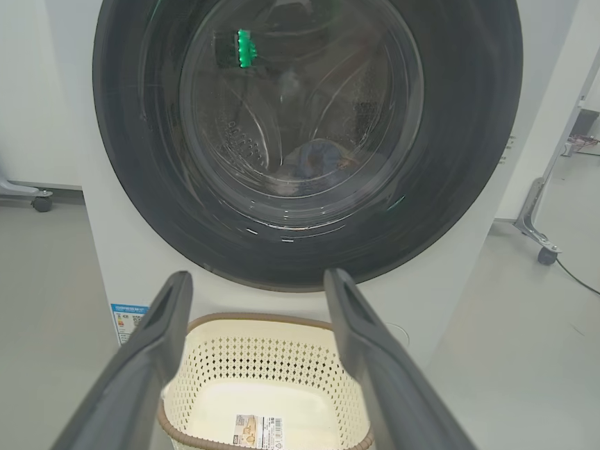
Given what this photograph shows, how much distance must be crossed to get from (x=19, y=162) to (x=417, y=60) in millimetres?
1197

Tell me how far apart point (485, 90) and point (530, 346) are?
2.137ft

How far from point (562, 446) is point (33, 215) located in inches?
57.08

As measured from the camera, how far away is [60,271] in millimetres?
782

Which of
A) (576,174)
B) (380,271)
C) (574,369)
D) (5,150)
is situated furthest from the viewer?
(576,174)

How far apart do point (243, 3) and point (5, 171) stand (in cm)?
111.4

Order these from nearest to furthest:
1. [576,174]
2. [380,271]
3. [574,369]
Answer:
[380,271] → [574,369] → [576,174]

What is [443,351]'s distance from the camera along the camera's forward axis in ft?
2.418

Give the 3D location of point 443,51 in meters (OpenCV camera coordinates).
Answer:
(0.153, -0.187, 0.393)

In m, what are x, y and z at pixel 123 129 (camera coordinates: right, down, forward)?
(-0.204, -0.112, 0.374)

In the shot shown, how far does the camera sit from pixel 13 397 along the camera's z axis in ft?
1.578

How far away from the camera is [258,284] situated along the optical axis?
1.555 ft

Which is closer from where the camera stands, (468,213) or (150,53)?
(150,53)

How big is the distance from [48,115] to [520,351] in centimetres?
137.3

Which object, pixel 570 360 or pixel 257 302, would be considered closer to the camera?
pixel 257 302

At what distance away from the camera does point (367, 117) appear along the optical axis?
0.458m

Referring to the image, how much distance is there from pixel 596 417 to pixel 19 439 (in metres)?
0.980

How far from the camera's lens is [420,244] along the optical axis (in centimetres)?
46.2

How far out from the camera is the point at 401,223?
456mm

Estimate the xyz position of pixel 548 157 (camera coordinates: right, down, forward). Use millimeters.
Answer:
(765, -209, 1153)

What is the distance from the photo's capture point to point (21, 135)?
0.950m

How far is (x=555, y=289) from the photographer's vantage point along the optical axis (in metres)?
1.023

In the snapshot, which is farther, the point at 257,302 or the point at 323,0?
the point at 257,302
